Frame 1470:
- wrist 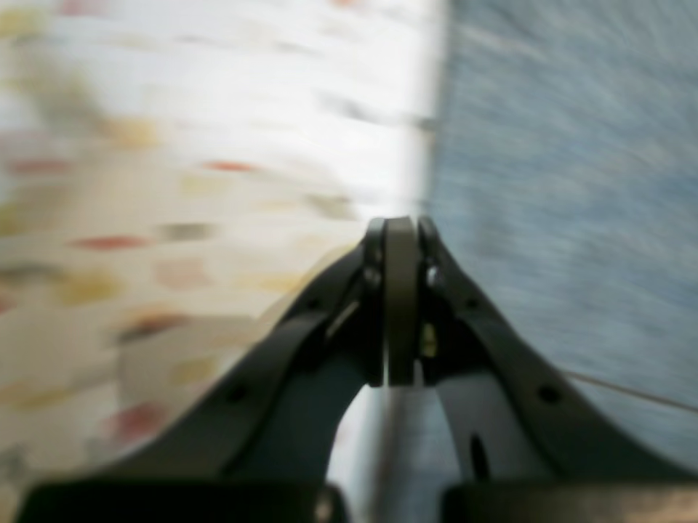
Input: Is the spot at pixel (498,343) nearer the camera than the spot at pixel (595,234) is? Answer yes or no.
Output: Yes.
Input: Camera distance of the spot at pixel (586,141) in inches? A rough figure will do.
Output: Roughly 5 in from the viewpoint.
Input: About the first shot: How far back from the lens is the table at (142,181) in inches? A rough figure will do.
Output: Depth: 6 in.
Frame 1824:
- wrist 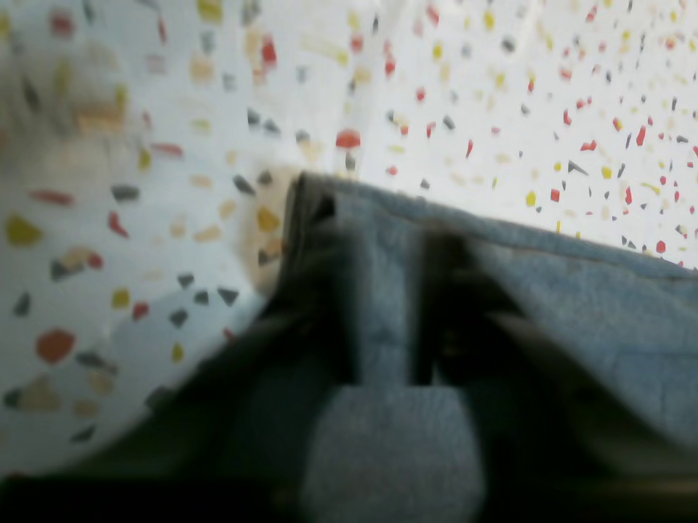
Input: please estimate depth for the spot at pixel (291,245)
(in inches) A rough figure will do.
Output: Maybe 9 in.
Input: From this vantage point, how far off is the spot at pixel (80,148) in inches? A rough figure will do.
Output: It's roughly 8 in from the lens.
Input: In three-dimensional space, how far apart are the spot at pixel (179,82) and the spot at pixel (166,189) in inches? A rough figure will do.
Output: Best guess: 2 in.
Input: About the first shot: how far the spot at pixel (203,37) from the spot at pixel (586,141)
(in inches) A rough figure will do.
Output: About 6 in apart.
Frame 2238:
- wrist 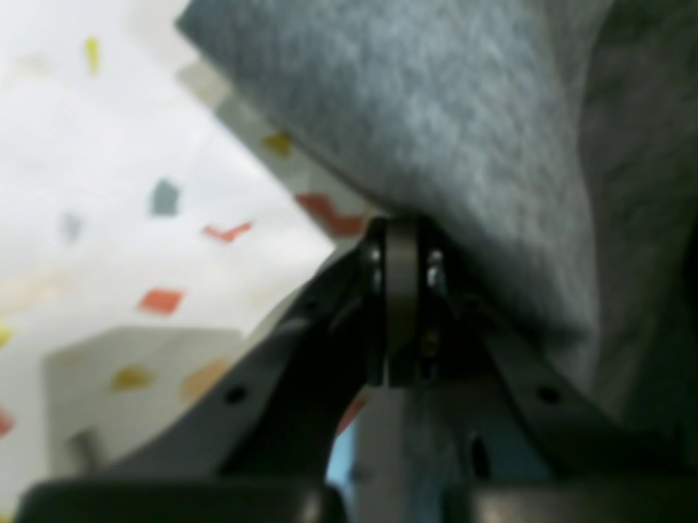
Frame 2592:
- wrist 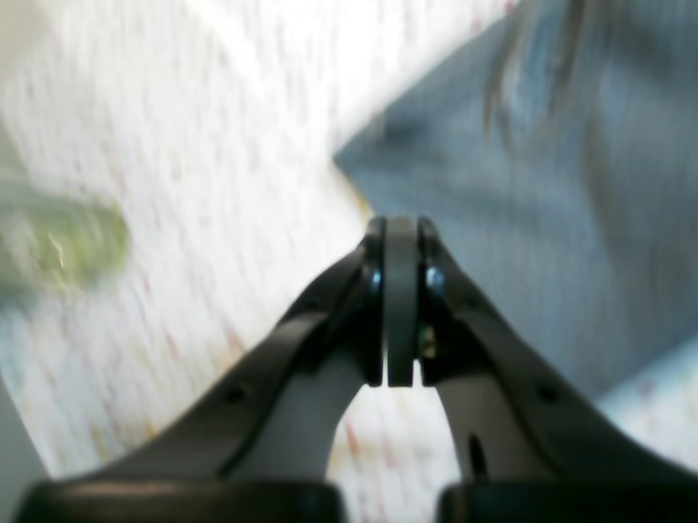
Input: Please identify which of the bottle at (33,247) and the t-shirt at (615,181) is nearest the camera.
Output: The t-shirt is closest.
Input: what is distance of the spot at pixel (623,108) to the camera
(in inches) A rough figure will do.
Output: It's roughly 8 in from the lens.
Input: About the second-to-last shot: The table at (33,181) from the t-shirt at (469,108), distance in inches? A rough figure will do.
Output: Looks like 4 in.
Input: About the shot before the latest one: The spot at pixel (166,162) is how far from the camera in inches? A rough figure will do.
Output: 4 in from the camera.
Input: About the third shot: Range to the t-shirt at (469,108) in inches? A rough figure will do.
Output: About 4 in from the camera.
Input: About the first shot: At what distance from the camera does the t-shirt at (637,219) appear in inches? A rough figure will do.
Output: I'd estimate 5 in.
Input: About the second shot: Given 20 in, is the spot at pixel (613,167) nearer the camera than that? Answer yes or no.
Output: Yes.
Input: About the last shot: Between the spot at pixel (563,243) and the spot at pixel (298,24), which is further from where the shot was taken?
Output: My answer is the spot at pixel (298,24).
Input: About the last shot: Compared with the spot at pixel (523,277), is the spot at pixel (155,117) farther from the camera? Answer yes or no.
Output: Yes.
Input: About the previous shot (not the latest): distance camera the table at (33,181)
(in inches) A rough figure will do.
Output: 4 in from the camera.
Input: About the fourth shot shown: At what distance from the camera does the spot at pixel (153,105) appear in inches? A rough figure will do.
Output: 15 in or so.
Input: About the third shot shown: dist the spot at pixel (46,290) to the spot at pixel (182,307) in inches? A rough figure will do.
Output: It's about 1 in.
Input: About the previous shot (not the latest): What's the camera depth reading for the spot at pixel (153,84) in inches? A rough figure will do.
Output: 4 in, roughly.
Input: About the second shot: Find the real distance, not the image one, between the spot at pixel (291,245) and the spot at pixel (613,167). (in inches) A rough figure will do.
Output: About 11 in.
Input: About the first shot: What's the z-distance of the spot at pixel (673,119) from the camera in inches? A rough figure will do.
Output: The camera is 5 in from the spot at pixel (673,119).
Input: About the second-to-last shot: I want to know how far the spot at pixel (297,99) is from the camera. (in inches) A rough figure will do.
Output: That's 4 in.
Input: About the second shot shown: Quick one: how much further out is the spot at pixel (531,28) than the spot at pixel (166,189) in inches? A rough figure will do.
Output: Approximately 3 in.
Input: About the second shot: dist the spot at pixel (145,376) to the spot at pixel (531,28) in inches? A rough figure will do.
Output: I'd say 14 in.
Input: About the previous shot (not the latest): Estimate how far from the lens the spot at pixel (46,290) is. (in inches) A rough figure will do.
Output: I'd say 4 in.
